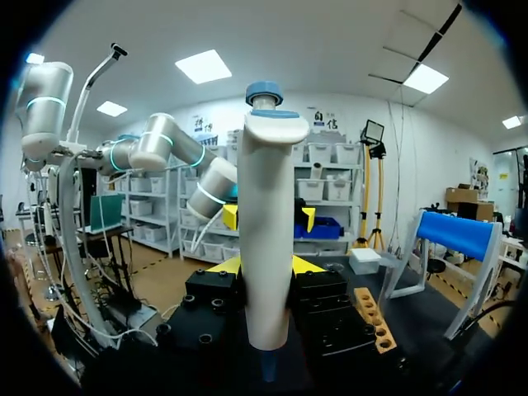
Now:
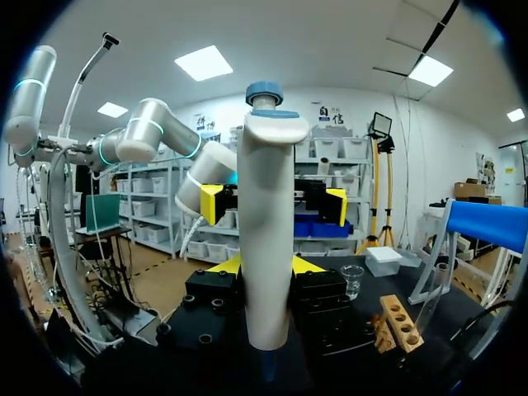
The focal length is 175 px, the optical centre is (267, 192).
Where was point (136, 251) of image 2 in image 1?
[134, 249]
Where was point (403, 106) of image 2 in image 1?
[397, 112]
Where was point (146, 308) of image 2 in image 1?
[146, 304]
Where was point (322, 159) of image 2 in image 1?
[315, 164]
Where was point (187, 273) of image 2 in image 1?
[186, 272]
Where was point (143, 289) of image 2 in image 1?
[142, 286]
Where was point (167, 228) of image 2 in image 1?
[164, 227]
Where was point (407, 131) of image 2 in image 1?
[400, 137]
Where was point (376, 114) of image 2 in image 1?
[369, 121]
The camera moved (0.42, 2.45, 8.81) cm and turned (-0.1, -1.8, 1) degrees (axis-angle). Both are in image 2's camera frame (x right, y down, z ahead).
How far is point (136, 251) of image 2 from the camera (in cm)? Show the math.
In image 1: (134, 249)
Lens distortion: too large to triangulate
Depth ≈ 217.0 cm
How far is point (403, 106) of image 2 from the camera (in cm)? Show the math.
In image 1: (397, 112)
Lens distortion: too large to triangulate
Depth ≈ 193.5 cm
